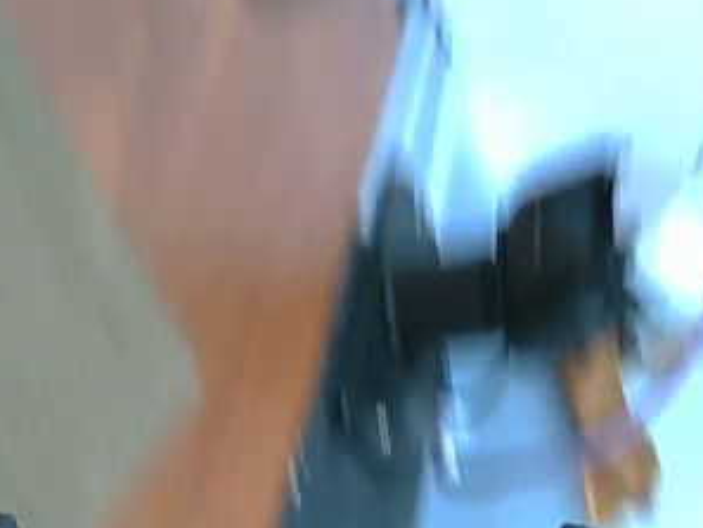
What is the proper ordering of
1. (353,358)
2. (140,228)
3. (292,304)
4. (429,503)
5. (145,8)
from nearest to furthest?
(140,228), (145,8), (292,304), (353,358), (429,503)

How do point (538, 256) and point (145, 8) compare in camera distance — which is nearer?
point (145, 8)

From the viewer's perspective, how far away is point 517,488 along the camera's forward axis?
28.27 inches

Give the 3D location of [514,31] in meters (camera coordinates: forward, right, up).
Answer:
(0.727, 0.123, 0.173)

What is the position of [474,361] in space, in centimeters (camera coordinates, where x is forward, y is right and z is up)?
(51.1, 6.8, -5.4)

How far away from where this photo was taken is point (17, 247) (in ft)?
0.907

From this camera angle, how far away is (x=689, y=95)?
737 mm

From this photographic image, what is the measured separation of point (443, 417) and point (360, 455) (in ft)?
0.419

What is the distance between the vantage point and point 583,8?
0.704 metres

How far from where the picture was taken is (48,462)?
0.884 feet

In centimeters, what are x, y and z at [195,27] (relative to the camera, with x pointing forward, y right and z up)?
(39.8, -6.5, 9.7)

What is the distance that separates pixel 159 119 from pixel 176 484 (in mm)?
139

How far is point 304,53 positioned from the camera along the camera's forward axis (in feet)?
1.638

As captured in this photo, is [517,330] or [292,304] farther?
[517,330]

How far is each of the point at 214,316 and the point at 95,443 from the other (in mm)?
92

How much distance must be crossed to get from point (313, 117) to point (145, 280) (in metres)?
0.189

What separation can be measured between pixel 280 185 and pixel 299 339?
0.073m

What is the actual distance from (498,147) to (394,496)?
1.275 ft

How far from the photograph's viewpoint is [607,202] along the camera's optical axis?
17.24 inches

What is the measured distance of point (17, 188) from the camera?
282 millimetres

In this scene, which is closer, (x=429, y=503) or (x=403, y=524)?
(x=403, y=524)

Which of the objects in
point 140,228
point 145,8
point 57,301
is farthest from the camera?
point 145,8

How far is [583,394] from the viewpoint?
934mm
